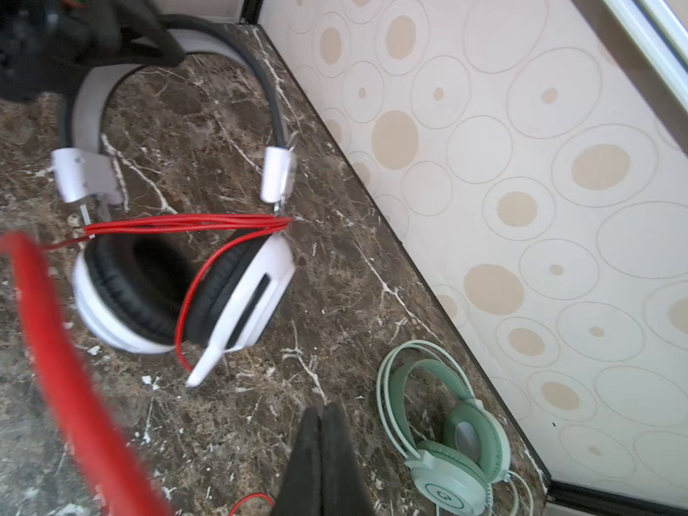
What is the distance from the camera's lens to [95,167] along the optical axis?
0.20 metres

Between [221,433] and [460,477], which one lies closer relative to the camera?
[221,433]

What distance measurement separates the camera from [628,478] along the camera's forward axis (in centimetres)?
56.2

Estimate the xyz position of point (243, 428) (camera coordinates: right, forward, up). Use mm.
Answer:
(-127, 355, -199)

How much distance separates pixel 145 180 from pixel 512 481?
791mm

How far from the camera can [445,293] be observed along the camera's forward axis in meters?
0.65

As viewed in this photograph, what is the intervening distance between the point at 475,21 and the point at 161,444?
2.149ft

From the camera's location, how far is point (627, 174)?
1.319 ft

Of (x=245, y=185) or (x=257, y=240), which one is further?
(x=245, y=185)

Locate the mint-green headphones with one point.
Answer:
(456, 450)

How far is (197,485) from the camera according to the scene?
31.2 centimetres

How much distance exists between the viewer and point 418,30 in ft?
1.57

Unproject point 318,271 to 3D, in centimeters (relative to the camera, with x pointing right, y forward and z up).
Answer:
(-4.6, 49.4, -2.2)

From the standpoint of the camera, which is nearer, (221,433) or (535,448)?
(221,433)

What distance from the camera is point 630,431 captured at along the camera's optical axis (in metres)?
0.53

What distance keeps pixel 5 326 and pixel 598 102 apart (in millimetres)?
718

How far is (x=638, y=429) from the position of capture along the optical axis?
52.0cm

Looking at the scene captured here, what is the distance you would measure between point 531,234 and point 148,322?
0.55m
